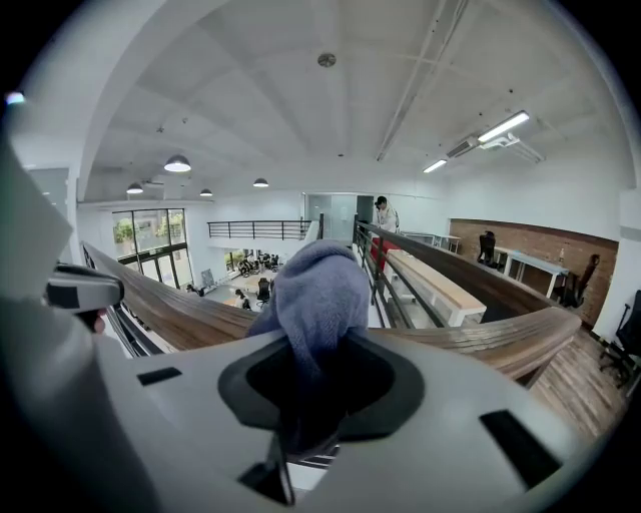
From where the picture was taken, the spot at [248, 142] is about 404.6 cm away.
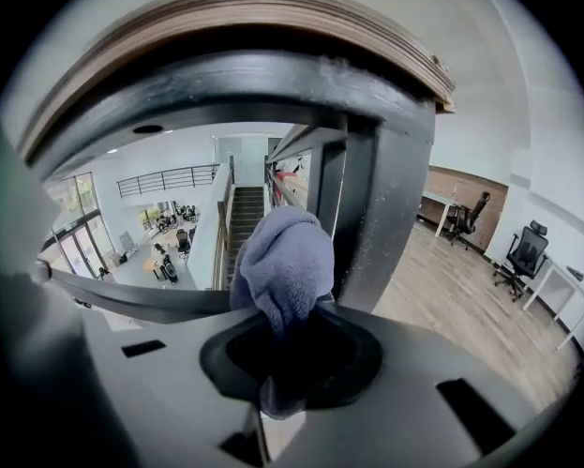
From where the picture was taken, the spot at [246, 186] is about 574.3 cm away.
